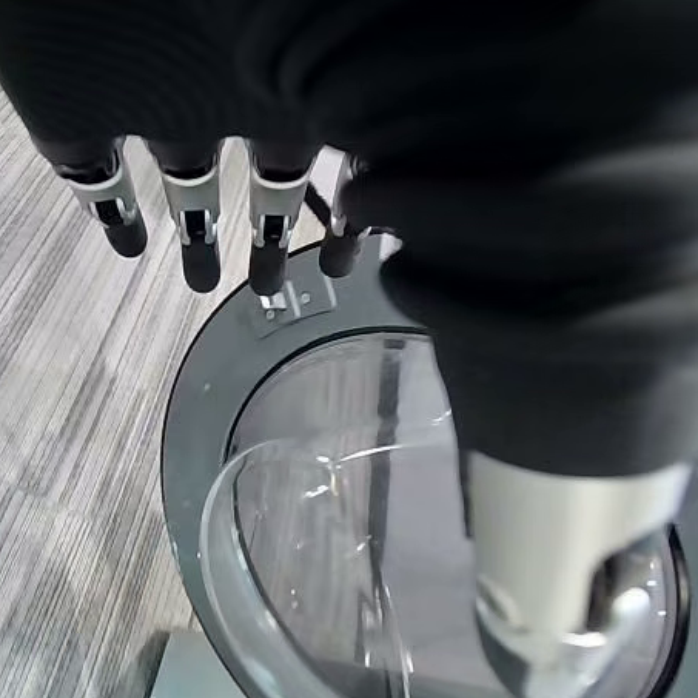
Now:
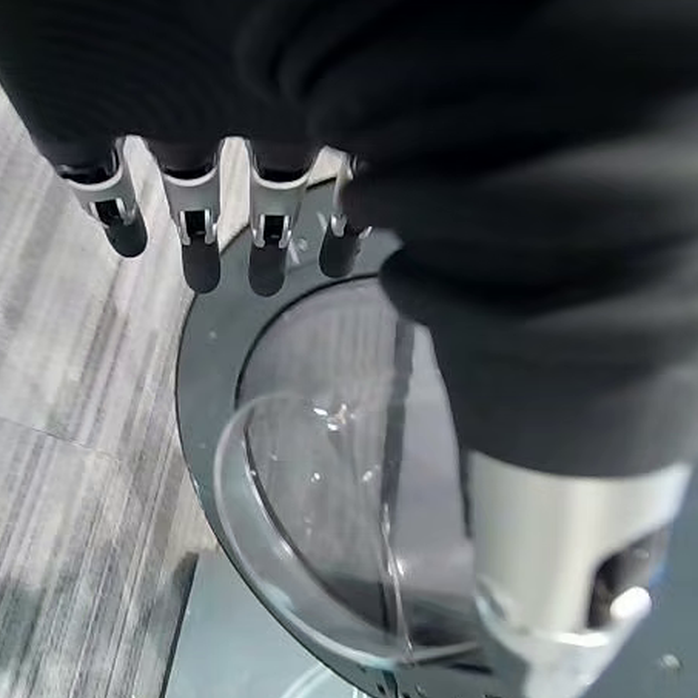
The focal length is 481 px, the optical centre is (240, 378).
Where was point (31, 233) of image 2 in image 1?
[26, 285]
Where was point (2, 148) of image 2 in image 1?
[9, 208]
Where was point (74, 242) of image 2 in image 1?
[71, 299]
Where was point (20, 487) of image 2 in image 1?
out of view
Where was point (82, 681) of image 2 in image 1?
out of view
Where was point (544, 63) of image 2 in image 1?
on the gripper
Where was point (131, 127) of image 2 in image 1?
on the gripper
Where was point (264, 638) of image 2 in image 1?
out of view
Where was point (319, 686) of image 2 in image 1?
out of view
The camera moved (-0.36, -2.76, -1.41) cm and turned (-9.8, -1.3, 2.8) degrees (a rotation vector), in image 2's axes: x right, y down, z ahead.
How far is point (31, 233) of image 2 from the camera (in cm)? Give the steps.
In image 1: (26, 285)
Lens distortion: small
With the camera's turn undone = (26, 285) rotated by (9.8, 1.3, -2.8) degrees = (23, 208)
Disparity in y = 208 - 233 = -25 px
Pixels from centre = 208 - 378 = -170 px
Depth = (focal length × move down - pixels from centre × move ahead) / disparity = (481 × (-2.76) - (-170) × (-1.41)) / (-25) = (-1327.56 - 239.7) / (-25) = -1567.26 / (-25) = 62.7 cm
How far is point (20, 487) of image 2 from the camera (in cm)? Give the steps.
In image 1: out of view, so can't triangulate
Depth by eye ≈ 56.4 cm
